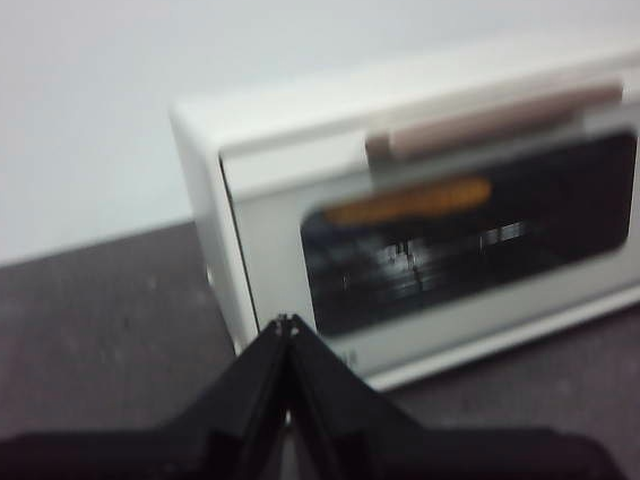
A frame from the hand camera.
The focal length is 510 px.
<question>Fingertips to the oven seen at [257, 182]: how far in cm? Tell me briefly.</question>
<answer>Roughly 13.7 cm.</answer>
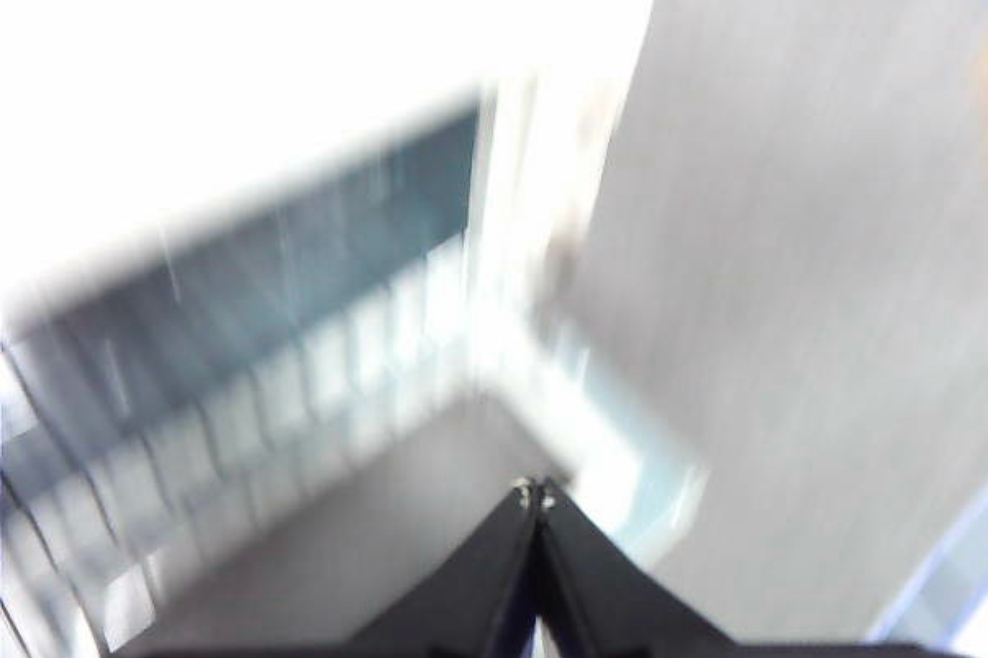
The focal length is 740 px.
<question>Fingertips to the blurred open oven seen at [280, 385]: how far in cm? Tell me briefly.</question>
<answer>Roughly 25.2 cm.</answer>
